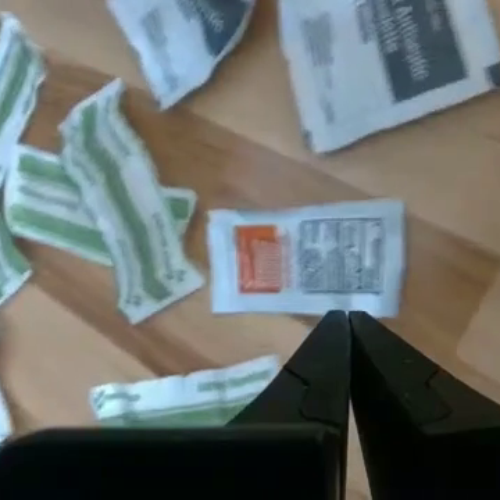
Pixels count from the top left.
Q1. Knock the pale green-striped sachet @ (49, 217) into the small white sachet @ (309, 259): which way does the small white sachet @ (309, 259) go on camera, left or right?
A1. right

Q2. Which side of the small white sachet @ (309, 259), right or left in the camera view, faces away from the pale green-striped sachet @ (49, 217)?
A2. right

